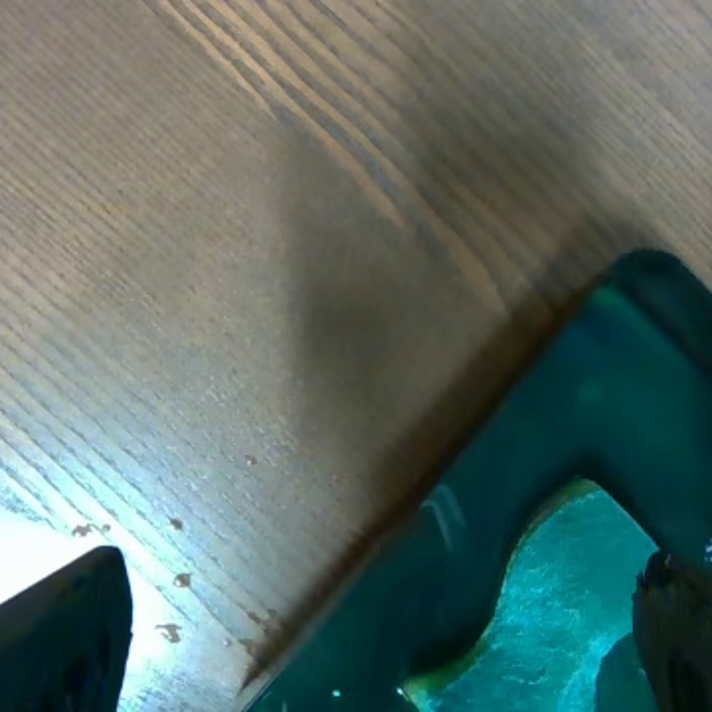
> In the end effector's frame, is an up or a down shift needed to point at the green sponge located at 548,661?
It's down.
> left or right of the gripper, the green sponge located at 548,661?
From what I can see, right.
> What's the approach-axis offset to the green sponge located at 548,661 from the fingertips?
About 10.2 centimetres.
